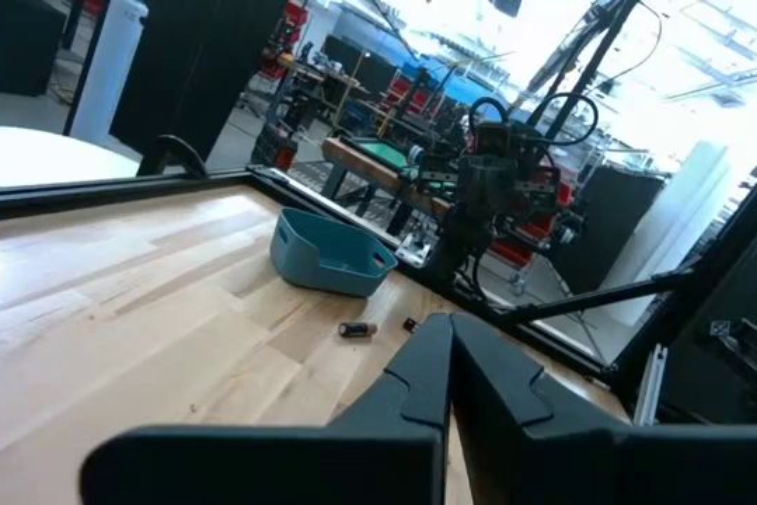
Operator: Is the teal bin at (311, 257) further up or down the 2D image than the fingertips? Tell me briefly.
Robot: The teal bin at (311, 257) is further up in the 2D image.
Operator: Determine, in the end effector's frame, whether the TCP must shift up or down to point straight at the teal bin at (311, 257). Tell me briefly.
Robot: Shift down.
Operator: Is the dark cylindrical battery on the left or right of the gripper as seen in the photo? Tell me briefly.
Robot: Left, judging by the image.
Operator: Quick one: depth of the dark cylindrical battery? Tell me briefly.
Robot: The dark cylindrical battery sits about 501 millimetres away.
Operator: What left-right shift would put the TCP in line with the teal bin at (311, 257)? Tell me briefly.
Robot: Just about 127 millimetres to the left.
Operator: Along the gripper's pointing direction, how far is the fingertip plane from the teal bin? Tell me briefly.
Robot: 396 millimetres along the approach axis.
